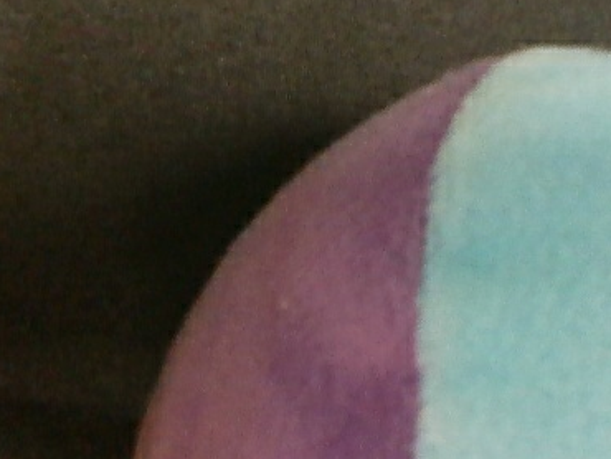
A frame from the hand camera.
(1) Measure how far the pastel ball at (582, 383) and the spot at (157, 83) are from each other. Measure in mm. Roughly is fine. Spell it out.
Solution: One hundred seventeen millimetres
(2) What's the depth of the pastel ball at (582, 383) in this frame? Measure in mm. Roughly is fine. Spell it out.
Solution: Sixty-nine millimetres
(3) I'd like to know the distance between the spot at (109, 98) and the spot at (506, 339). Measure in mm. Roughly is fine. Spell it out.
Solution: One hundred fourteen millimetres
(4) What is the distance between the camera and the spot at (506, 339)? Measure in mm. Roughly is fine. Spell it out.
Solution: Seventy-three millimetres
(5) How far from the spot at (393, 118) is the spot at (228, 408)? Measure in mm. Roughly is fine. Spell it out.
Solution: Thirty-three millimetres
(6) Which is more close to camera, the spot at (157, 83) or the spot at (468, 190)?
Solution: The spot at (468, 190)
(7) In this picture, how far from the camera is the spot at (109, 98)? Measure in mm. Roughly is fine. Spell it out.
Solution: One hundred seventy-two millimetres
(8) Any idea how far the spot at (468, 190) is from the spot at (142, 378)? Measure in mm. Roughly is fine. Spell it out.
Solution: One hundred two millimetres
